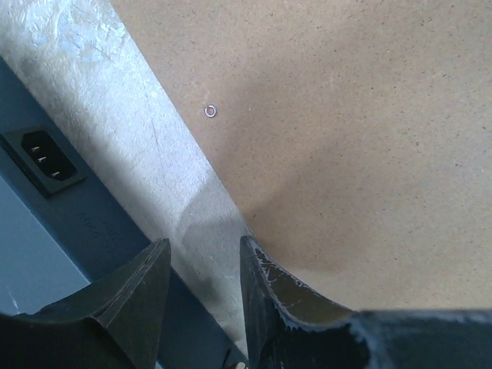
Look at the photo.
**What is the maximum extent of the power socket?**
3.0 centimeters

